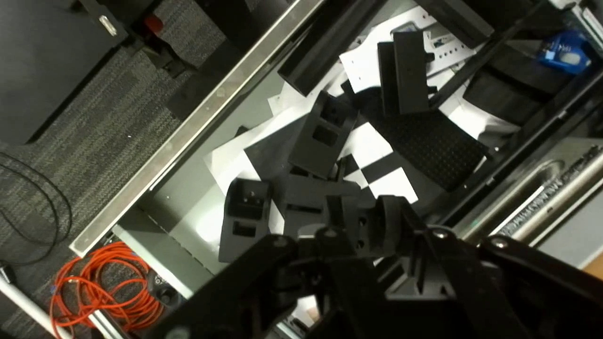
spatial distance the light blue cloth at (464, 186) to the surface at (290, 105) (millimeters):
Not in this picture.
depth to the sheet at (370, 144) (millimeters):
387
